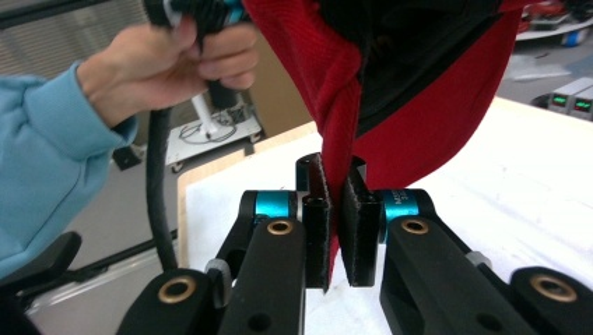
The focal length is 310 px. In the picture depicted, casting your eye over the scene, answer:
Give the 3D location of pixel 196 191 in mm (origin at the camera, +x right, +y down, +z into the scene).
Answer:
(-167, 42, 509)

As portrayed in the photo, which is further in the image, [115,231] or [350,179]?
[115,231]

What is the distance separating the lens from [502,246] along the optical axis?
0.919 feet

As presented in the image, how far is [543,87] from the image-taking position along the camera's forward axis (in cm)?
181.7

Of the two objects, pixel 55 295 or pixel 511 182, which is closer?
pixel 511 182

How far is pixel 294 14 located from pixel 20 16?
127.5cm

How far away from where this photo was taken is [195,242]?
402 millimetres

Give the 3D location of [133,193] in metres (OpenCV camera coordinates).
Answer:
(-1.096, 0.178, 2.040)

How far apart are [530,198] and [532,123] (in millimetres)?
173

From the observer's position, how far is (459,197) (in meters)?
0.344

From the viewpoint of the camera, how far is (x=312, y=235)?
0.274ft

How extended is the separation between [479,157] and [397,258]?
1.297 ft

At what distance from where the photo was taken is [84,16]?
6.182ft

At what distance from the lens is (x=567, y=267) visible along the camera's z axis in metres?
0.247

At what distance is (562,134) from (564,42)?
265.7 centimetres

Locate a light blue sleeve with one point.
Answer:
(42, 161)

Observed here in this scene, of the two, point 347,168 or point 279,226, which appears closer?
point 279,226

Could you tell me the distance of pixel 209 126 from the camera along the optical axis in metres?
2.169
